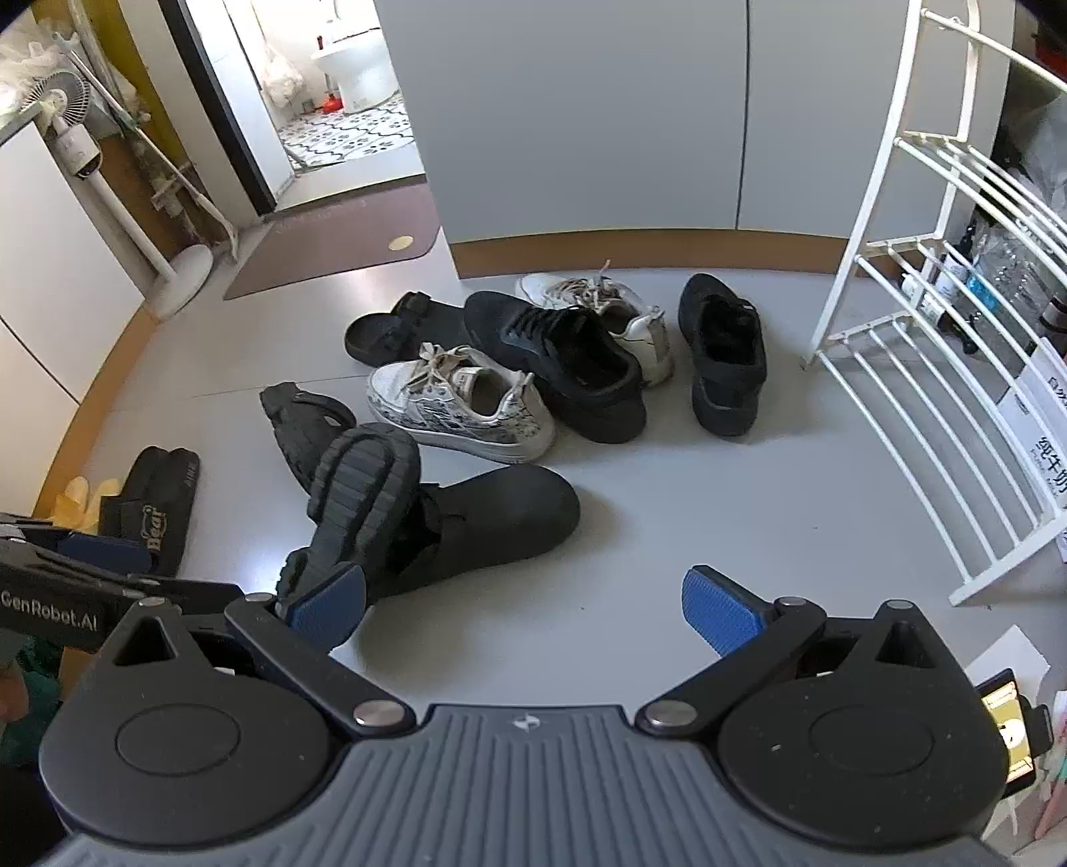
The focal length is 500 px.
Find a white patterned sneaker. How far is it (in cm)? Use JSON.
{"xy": [453, 399], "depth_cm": 59.0}
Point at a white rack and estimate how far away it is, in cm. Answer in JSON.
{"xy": [946, 435], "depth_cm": 55.1}
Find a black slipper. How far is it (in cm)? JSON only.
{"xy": [305, 419], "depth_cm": 61.9}
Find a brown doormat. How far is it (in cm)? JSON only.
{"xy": [394, 224], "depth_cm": 103.8}
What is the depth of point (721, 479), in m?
0.585
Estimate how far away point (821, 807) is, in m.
0.036
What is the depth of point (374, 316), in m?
0.792
